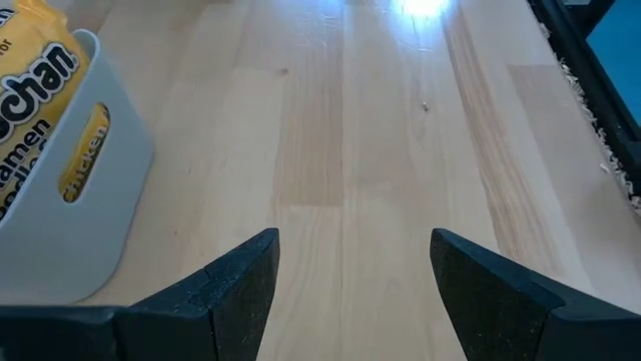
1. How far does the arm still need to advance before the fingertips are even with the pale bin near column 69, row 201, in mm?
43mm
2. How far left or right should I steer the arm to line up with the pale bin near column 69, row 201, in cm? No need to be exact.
left by 13cm
